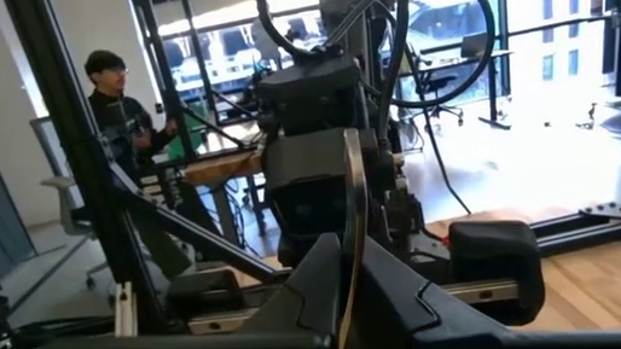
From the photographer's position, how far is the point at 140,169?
5.175 feet

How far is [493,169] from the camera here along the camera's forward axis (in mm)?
3089

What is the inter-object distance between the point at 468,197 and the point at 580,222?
2210 mm

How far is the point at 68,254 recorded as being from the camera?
311.9 centimetres

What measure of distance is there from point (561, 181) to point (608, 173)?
32.4 centimetres

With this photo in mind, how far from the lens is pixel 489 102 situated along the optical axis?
170.70 inches

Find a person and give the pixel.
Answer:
[123,117]

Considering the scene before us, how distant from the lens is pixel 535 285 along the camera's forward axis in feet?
0.609

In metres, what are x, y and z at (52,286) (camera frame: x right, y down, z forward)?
(-1.728, 0.754, 2.599)

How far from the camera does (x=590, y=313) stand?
1.452 feet

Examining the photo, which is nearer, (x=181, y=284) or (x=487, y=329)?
(x=487, y=329)

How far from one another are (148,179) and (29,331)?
41.33 inches

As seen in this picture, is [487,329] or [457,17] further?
[457,17]

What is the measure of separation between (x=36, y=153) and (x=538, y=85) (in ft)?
16.403

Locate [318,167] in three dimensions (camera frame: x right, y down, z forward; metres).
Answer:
(0.004, -0.003, 0.192)

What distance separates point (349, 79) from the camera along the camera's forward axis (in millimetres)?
221

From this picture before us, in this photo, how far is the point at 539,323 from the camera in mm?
444

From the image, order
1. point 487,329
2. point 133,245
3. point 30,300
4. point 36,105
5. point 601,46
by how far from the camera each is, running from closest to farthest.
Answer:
point 487,329, point 133,245, point 30,300, point 36,105, point 601,46
